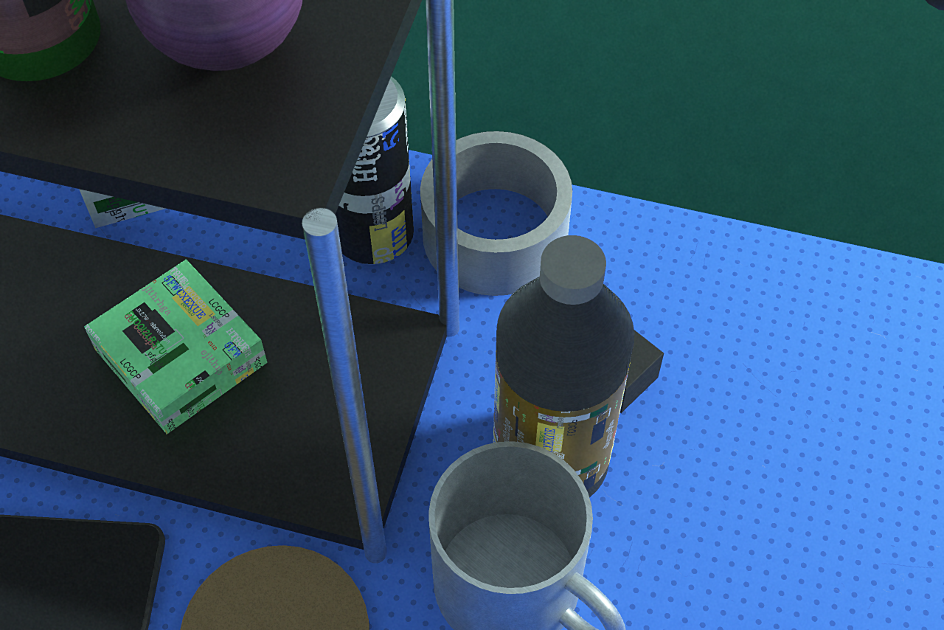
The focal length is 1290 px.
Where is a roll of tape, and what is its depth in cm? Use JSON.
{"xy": [510, 173], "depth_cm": 85.1}
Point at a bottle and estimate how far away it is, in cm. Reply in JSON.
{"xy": [564, 360], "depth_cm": 61.6}
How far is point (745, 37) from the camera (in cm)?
117.3
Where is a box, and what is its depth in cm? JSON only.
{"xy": [176, 345], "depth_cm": 75.4}
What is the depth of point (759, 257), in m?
0.837
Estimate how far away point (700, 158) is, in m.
1.325
